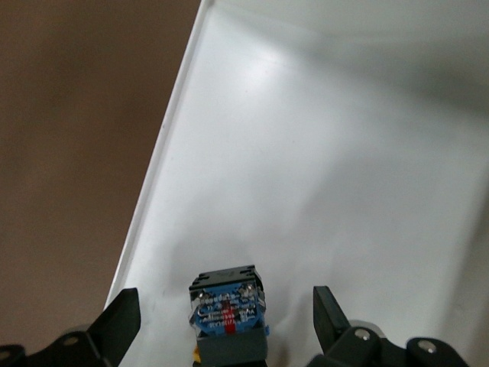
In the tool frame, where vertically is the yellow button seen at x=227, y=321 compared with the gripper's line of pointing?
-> Down 0.6 centimeters
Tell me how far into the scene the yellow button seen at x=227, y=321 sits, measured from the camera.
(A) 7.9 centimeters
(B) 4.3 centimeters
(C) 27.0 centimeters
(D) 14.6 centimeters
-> D
